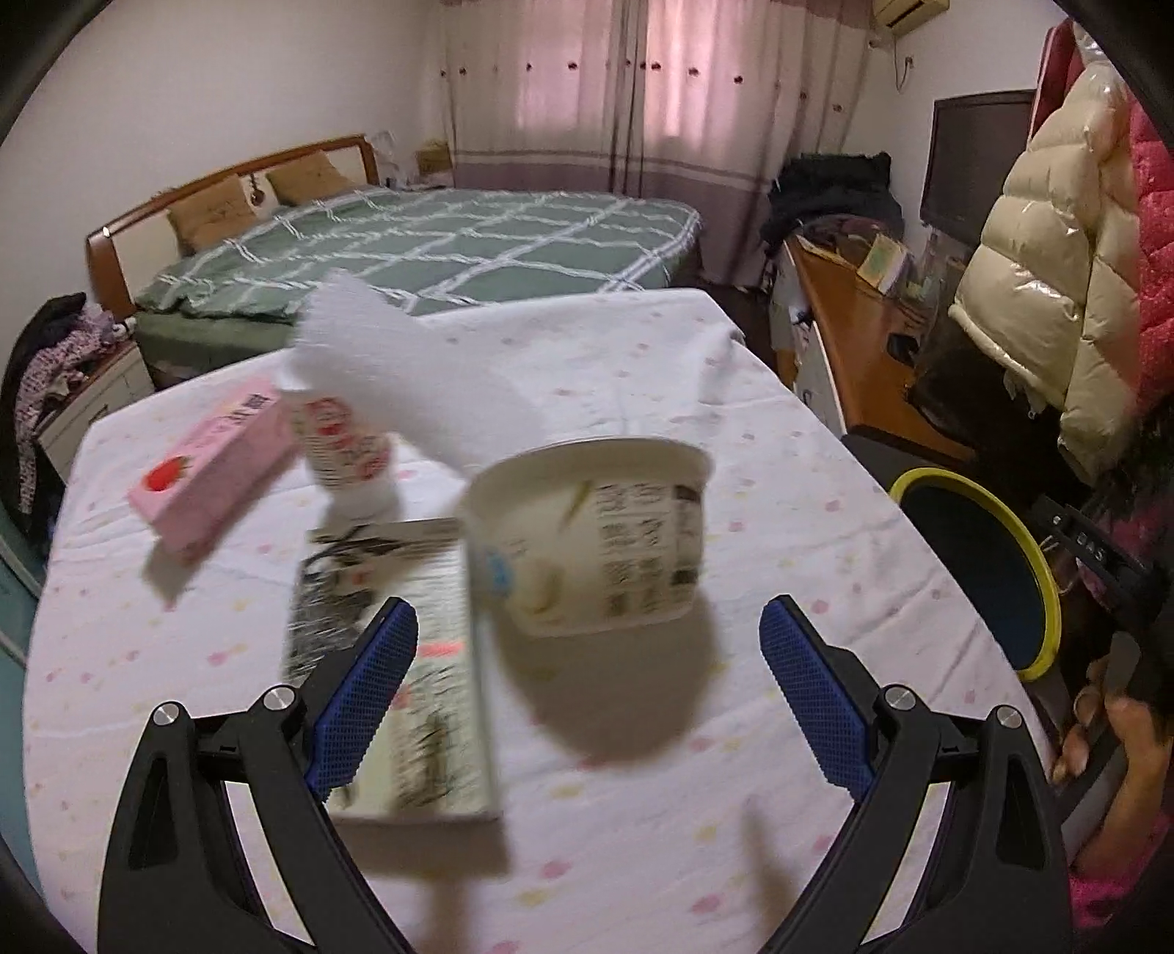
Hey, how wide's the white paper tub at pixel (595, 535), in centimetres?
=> About 7.2cm.
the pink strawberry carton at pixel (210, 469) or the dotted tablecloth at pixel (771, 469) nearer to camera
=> The pink strawberry carton.
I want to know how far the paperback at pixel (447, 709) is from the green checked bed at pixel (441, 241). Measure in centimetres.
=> About 146.3cm.
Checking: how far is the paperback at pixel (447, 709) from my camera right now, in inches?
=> About 4.9in.
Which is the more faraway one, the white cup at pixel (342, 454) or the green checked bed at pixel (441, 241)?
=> The green checked bed.
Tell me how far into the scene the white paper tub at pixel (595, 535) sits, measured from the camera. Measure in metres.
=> About 0.128m.
